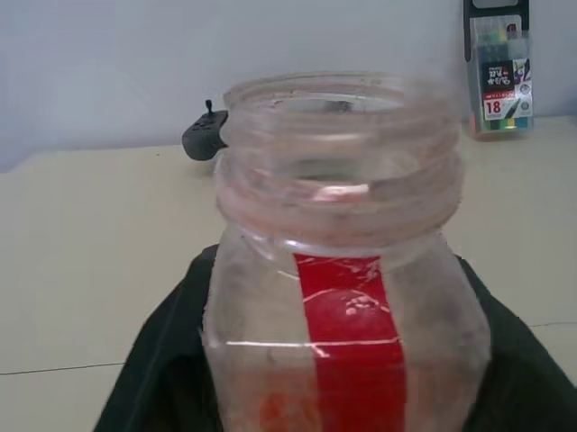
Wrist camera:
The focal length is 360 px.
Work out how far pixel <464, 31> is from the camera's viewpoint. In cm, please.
47 cm, roughly.
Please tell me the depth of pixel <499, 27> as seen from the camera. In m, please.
Its depth is about 0.46 m.
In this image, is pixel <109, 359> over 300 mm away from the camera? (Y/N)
N
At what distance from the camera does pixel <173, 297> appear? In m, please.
Close to 0.07 m.
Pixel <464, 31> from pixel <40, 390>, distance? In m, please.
I'd say 0.58 m.
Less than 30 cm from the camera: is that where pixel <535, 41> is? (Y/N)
N
